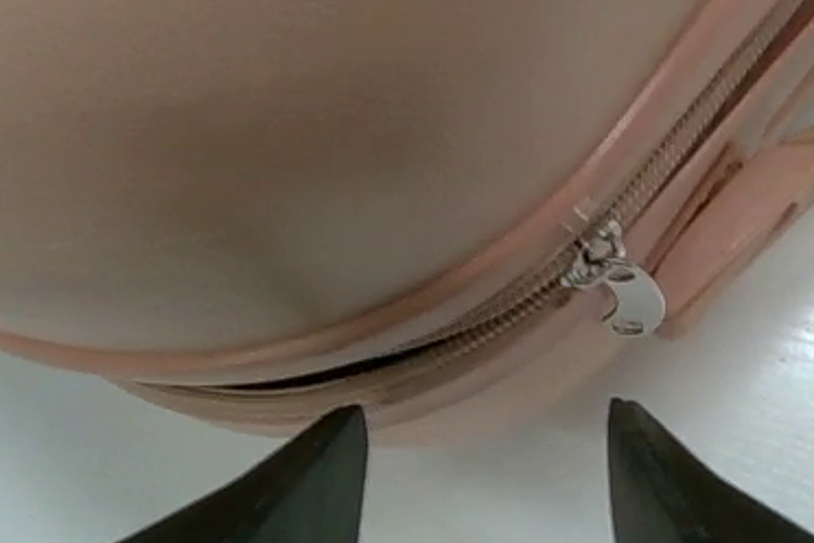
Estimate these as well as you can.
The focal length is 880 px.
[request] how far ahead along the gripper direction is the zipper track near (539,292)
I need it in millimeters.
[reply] 33mm.
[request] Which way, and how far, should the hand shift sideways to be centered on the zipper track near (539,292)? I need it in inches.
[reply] 0.4in right.
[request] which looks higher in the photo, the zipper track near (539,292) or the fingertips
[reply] The zipper track near (539,292).
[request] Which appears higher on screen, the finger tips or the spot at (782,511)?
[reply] The finger tips.
